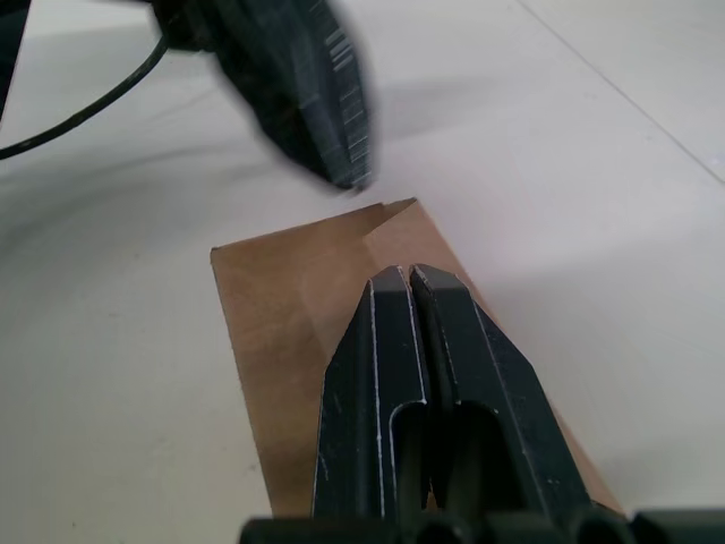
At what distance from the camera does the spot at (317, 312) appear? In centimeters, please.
10.7 cm
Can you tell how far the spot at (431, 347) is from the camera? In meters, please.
0.070 m
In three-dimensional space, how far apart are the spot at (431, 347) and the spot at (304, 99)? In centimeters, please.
6.4 cm
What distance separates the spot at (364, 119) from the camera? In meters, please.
0.106 m
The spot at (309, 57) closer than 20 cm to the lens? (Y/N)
Y
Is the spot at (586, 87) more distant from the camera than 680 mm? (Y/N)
N
